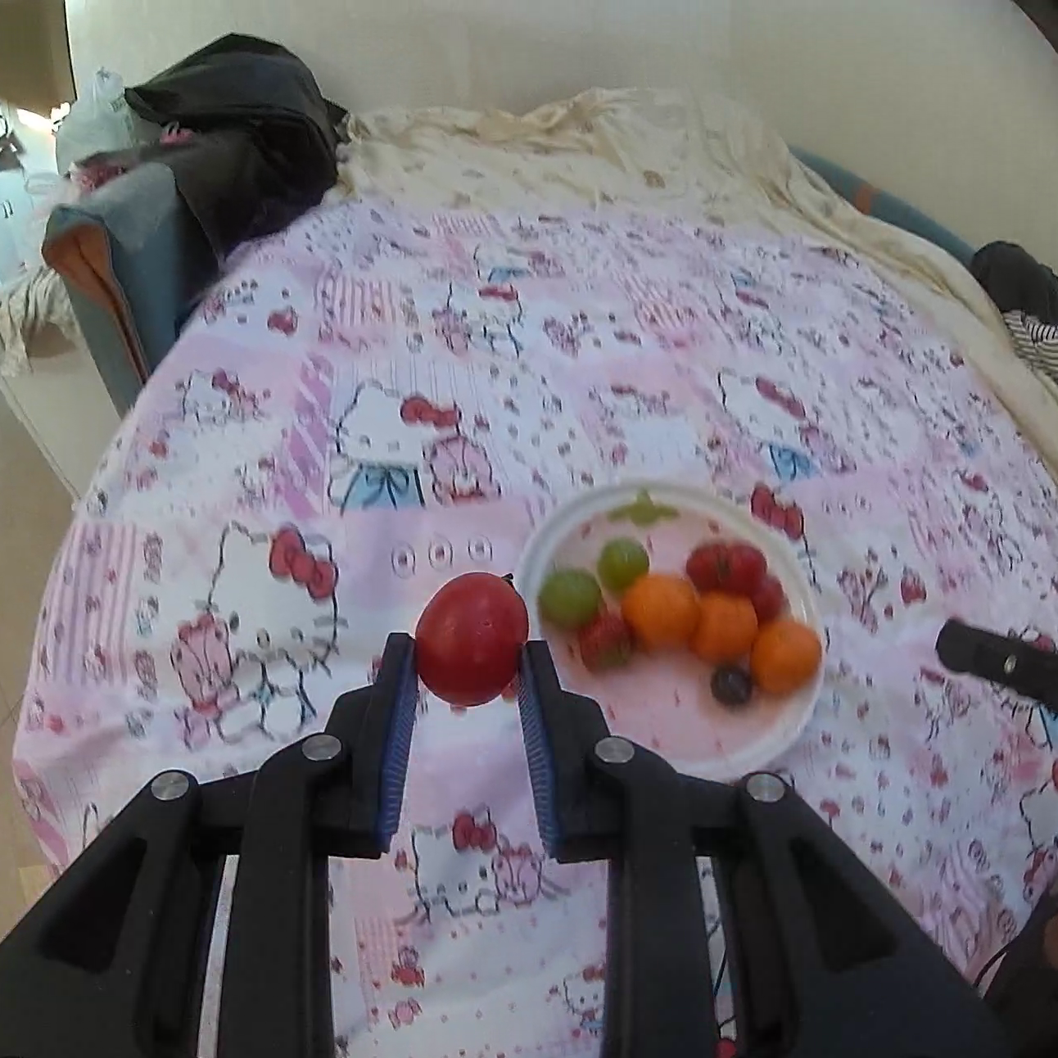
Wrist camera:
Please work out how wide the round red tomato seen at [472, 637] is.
around 2.8 centimetres

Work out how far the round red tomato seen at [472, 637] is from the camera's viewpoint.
around 11.6 centimetres

